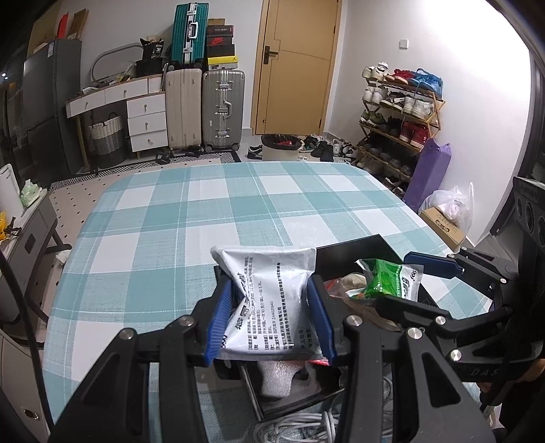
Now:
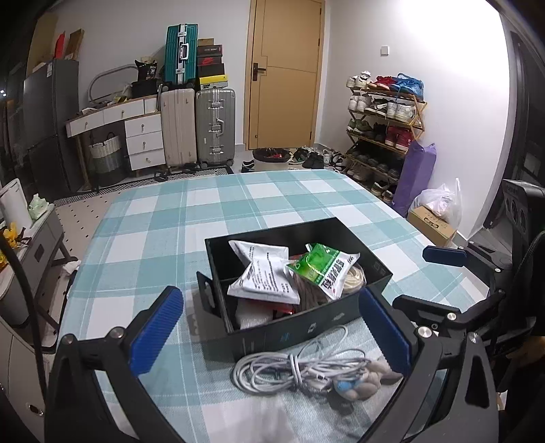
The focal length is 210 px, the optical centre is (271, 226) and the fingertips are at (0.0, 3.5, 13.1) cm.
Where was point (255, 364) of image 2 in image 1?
[281, 425]
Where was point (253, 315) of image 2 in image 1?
[275, 365]
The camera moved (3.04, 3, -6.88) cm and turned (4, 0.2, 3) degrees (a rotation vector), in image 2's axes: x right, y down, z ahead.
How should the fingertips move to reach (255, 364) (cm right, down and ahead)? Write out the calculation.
Match in image 1: (281, 425)
Lens distortion: too large to triangulate
Depth by eye ≈ 16.6 cm
Right of the camera ≈ -1.4 cm
Down from the camera ≈ 12.9 cm
Offset = (right, down, depth) − fingertips = (-1.4, 12.9, 16.6) − (0.0, 3.5, 13.1) = (-1.4, 9.4, 3.5) cm
Between the fingers? no
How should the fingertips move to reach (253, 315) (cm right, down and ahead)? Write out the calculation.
Match in image 1: (275, 365)
Lens distortion: too large to triangulate
Depth by eye ≈ 20.0 cm
Right of the camera ≈ -1.8 cm
Down from the camera ≈ 9.1 cm
Offset = (right, down, depth) − fingertips = (-1.8, 9.1, 20.0) − (0.0, 3.5, 13.1) = (-1.8, 5.6, 6.9) cm
Between the fingers? no
